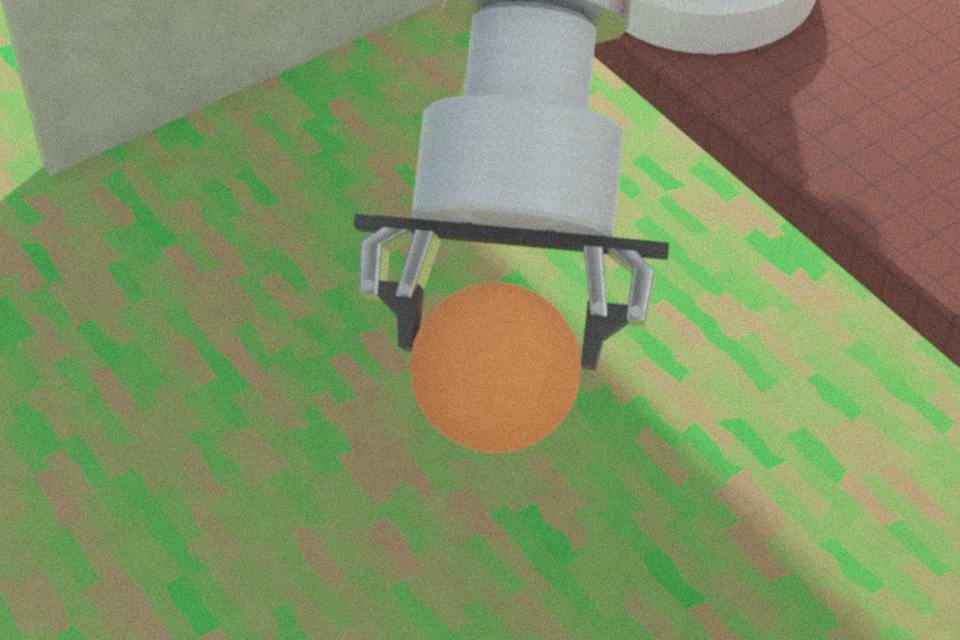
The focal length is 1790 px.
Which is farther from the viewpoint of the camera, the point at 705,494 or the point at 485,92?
the point at 705,494

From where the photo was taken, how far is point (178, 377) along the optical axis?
2.043m

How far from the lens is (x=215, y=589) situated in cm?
185.2

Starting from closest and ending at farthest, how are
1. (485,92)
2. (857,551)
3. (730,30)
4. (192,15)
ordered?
(485,92) → (730,30) → (857,551) → (192,15)

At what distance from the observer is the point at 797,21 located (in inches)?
39.41

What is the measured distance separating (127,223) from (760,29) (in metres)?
1.360

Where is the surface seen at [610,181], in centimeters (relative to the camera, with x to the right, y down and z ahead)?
(5.2, -5.6, 71.8)

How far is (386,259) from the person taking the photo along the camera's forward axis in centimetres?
74.1

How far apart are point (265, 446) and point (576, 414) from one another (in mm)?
349

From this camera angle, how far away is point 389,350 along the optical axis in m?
2.069

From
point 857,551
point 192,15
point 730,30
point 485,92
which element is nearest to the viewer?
point 485,92

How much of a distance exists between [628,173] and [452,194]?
5.191ft

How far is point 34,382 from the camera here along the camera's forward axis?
2038 millimetres

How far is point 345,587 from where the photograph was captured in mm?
1853

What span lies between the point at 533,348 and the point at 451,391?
3.6cm

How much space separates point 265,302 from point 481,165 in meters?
1.445

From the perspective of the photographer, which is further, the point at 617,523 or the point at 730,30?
the point at 617,523

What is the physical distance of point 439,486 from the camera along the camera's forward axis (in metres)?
1.939

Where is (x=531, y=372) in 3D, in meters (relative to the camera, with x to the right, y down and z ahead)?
(0.020, 0.020, 0.692)

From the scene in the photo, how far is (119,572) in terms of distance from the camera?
186.6 cm

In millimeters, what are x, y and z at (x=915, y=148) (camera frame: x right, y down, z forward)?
(230, -91, 944)

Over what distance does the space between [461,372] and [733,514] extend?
126.7 centimetres
